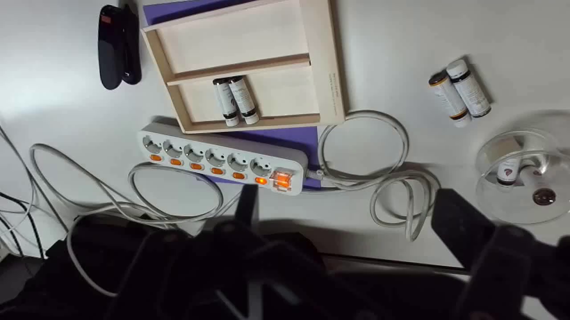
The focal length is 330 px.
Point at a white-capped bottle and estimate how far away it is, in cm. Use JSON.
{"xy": [468, 87], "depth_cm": 41.6}
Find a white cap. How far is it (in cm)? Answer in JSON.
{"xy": [456, 69], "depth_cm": 41.1}
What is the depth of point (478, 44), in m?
0.406
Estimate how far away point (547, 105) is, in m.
0.423
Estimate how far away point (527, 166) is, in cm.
45.0
